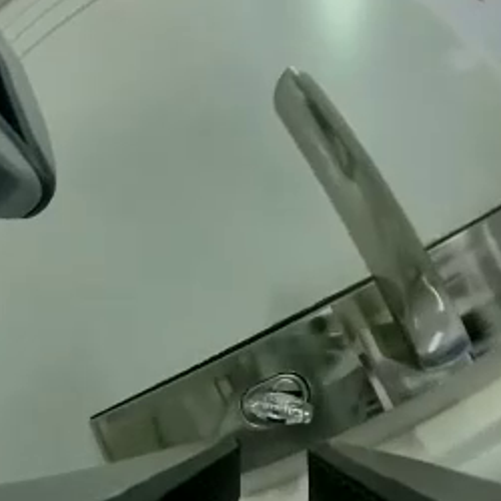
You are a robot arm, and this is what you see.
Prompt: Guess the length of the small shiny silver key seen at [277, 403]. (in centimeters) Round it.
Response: Approx. 4 centimeters

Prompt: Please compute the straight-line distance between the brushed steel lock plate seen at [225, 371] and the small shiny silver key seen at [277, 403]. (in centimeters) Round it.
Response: Approx. 3 centimeters

